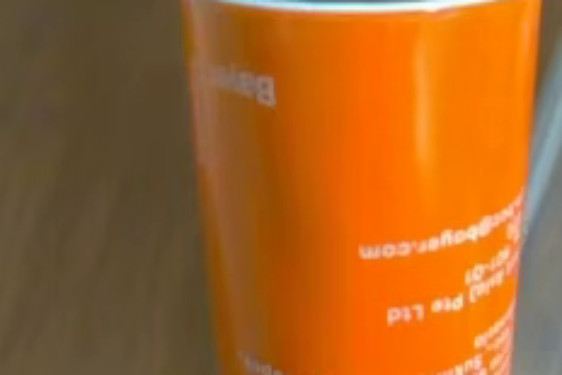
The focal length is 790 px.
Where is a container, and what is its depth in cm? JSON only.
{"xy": [359, 39], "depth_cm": 5.4}
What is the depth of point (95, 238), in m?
0.29
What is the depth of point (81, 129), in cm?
29.5
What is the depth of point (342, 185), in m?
0.06
